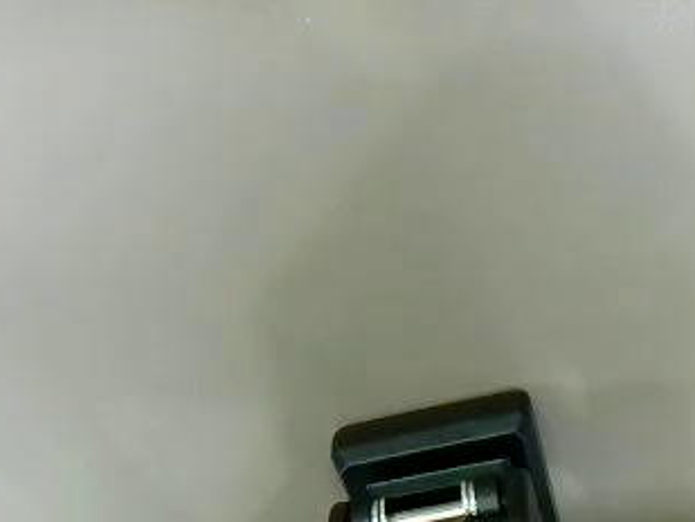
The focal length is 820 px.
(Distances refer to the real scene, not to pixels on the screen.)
The estimated distance from pixel (601,437) to pixel (484,129) is 5.5 cm.
The estimated distance from pixel (543,275) to pixel (475,478) is 3.2 cm.
The estimated distance from pixel (205,66) to pixel (68,158) is 2.7 cm.
